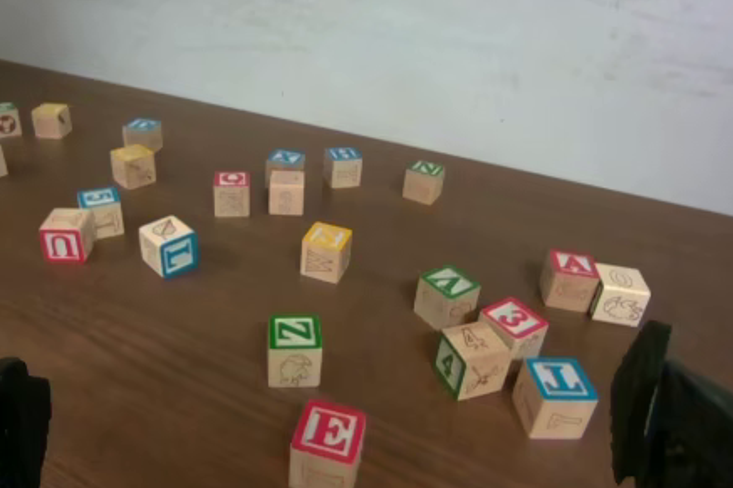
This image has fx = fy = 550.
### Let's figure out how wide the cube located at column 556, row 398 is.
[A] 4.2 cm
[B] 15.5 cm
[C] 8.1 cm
A

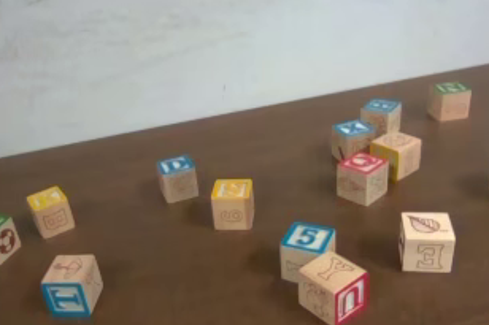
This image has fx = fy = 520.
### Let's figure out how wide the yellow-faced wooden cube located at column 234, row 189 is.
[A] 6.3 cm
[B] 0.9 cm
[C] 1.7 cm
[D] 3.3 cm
D

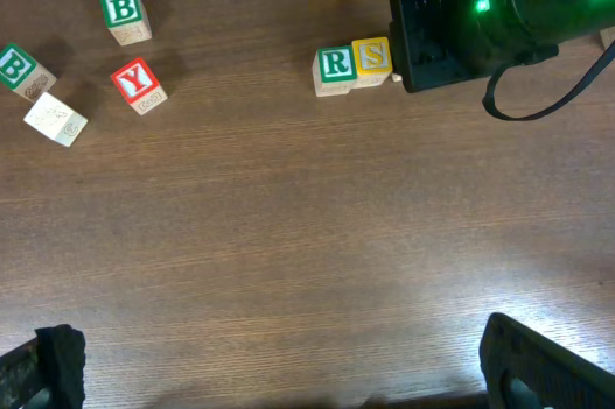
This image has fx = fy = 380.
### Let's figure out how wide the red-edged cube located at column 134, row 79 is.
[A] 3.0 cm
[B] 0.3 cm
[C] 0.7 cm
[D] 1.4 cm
A

